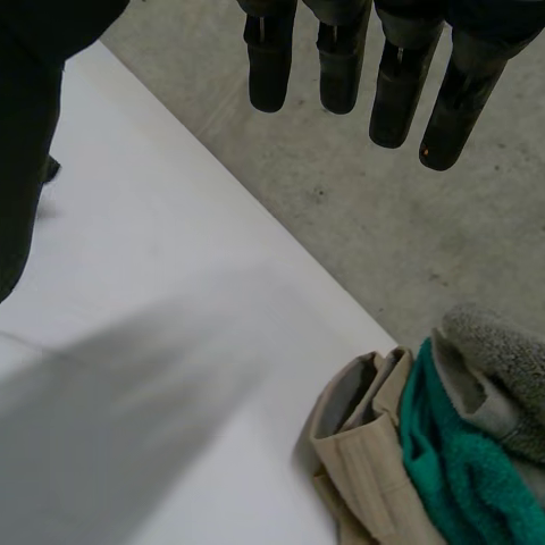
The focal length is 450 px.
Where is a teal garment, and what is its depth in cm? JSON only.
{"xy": [476, 499], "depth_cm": 23.4}
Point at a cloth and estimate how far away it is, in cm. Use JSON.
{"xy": [365, 487], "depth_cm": 24.9}
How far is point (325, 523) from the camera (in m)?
0.274
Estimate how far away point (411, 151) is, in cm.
61.5
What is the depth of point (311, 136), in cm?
65.8
